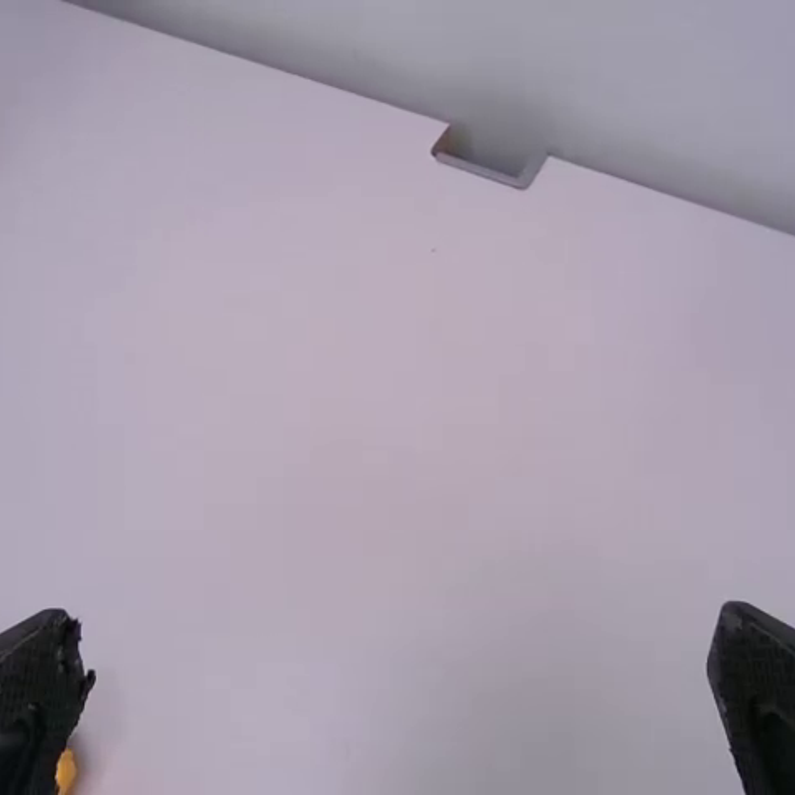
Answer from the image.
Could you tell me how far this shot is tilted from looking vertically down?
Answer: ~27°
